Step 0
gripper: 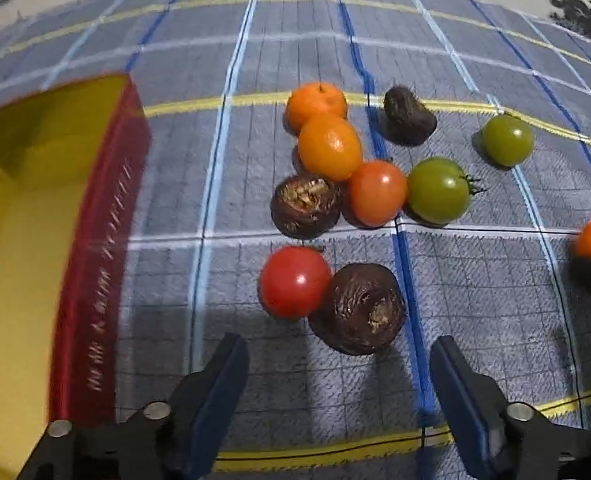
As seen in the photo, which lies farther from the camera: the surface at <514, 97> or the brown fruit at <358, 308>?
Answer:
the surface at <514, 97>
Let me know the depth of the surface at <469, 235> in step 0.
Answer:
18.4 cm
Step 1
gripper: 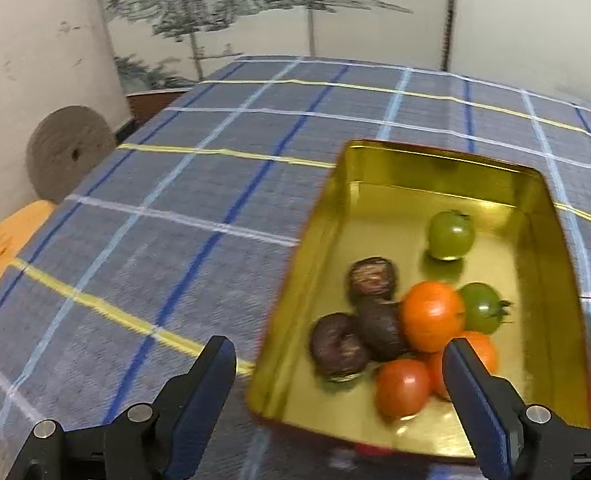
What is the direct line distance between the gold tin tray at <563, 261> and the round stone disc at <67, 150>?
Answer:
165.0 cm
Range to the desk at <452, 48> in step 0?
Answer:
29.9 cm
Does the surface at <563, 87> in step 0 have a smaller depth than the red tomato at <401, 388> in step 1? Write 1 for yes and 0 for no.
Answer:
0
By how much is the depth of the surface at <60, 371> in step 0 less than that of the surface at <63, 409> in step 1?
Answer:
9.4 cm
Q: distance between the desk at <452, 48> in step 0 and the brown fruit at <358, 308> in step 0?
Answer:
30.8 cm
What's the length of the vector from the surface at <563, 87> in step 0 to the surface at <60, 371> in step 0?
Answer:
47.7 cm
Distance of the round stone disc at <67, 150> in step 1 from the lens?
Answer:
127.3 cm
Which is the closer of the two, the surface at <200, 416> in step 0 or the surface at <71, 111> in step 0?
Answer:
the surface at <200, 416> in step 0
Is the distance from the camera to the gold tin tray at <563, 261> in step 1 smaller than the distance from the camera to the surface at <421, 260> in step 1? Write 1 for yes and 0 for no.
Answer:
1
